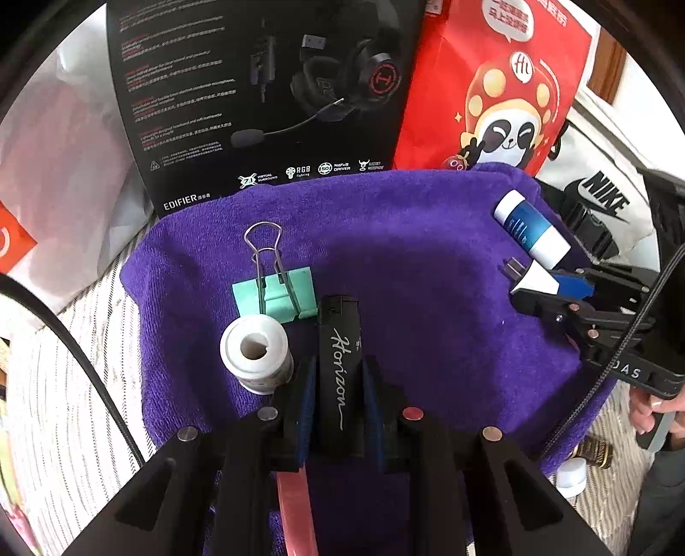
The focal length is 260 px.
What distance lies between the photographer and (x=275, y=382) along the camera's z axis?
104mm

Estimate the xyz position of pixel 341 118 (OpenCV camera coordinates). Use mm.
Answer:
(3, -131, 162)

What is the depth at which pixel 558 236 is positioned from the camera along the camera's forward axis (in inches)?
6.34

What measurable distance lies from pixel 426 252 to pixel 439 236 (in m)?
0.02

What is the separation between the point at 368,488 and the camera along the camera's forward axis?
0.318ft

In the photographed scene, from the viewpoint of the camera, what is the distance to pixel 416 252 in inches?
6.85

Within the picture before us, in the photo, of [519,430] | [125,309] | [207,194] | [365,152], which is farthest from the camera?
[365,152]

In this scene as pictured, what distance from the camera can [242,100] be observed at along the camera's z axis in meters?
0.13

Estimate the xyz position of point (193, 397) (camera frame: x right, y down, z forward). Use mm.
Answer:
(-63, 45, 96)

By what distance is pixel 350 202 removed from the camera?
16.7 cm

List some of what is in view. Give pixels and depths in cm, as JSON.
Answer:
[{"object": "purple towel", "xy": [407, 257], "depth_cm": 17.0}, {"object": "black headset box", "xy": [266, 99], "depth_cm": 13.1}, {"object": "green binder clip", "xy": [278, 291], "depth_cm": 12.7}, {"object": "white spool", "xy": [256, 353], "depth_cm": 10.5}, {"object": "black lighter", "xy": [341, 342], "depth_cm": 12.1}]

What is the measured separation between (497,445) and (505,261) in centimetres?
16.9

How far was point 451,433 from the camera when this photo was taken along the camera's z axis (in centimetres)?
7.2

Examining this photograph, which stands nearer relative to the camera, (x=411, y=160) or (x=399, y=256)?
(x=399, y=256)

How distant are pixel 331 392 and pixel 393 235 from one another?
11.7cm

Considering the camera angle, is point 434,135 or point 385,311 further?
point 434,135

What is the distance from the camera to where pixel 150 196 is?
0.496 feet

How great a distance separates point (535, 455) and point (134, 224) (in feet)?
1.08
